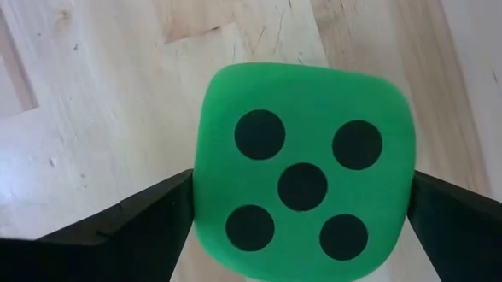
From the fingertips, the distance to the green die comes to 0.8in.
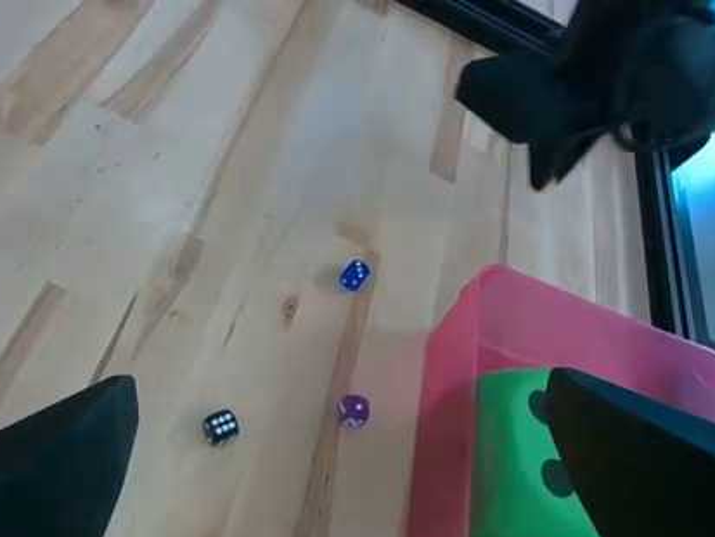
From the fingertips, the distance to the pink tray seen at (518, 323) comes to 10.6in.
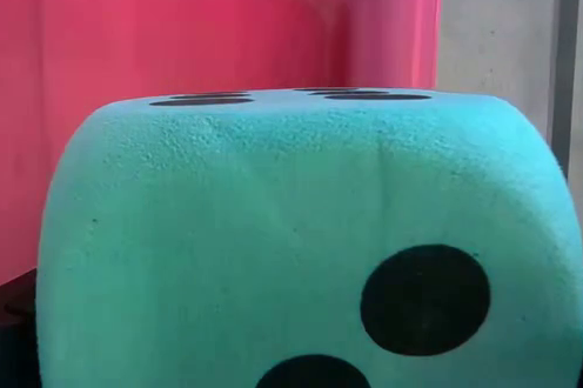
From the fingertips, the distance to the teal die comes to 2.3in.
